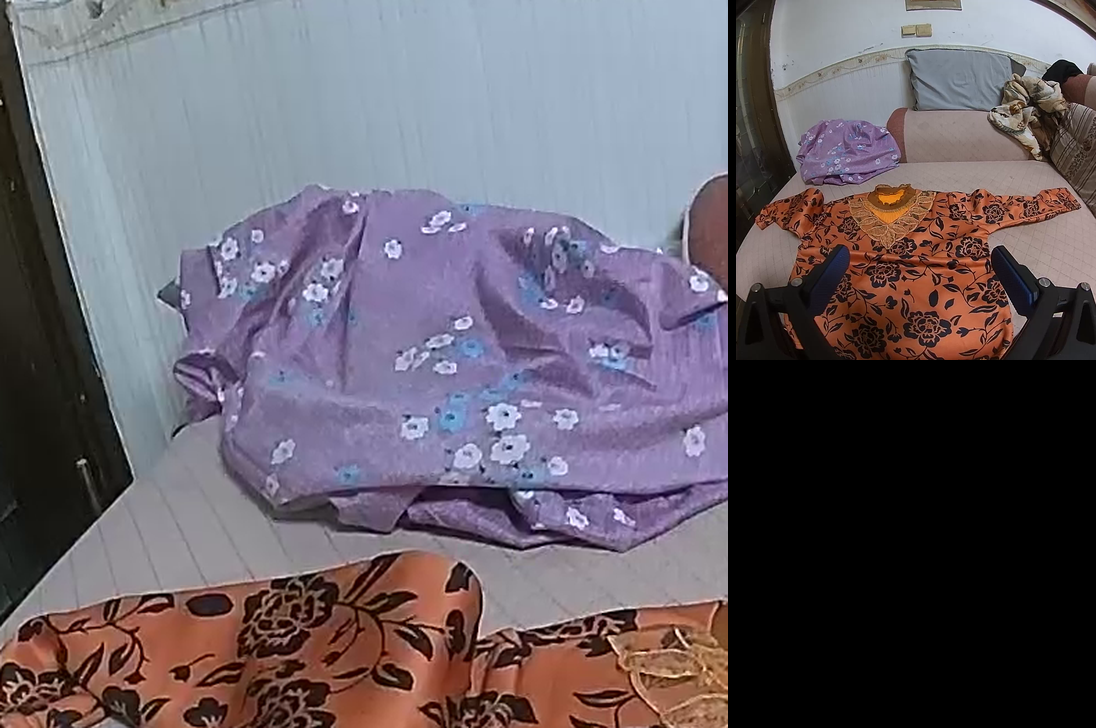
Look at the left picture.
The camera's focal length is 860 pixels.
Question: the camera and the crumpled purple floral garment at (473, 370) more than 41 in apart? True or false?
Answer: False.

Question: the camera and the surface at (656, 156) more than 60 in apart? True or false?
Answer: False.

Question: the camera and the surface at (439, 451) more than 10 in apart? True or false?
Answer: True.

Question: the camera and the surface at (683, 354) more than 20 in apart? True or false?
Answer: True.

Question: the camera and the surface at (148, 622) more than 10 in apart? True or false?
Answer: True.

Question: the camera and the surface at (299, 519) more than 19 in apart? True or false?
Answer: True.

